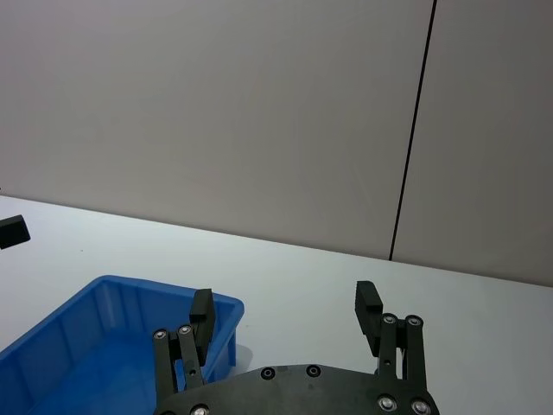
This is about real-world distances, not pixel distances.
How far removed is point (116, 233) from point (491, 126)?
0.635 metres

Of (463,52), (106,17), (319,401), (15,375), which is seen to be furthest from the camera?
(106,17)

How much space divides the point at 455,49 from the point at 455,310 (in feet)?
1.133

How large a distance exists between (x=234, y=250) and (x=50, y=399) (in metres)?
0.325

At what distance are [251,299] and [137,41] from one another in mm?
464

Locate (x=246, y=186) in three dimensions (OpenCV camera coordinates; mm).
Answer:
(-49, -38, 606)

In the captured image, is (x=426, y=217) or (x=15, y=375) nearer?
(x=15, y=375)

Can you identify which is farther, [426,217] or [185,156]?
[185,156]

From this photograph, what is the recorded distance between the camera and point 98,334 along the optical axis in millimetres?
385

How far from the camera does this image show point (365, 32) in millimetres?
466

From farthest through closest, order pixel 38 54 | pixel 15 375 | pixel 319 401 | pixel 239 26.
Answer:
pixel 38 54 > pixel 239 26 > pixel 15 375 > pixel 319 401

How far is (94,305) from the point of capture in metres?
0.377

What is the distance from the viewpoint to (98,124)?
2.124 feet

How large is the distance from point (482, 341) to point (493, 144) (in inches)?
10.19

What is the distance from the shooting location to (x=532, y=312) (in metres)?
0.453

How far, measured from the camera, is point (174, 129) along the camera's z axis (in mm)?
607

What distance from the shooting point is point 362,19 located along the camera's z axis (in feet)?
1.513

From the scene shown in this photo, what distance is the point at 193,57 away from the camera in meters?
0.553

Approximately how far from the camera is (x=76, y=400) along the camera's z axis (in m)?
0.321

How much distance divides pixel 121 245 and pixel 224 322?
323 mm

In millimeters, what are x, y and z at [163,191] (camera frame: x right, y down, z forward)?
(-216, -32, 662)

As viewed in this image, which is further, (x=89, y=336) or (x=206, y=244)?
(x=206, y=244)

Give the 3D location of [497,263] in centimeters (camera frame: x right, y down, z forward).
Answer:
(34.3, 8.5, 52.0)
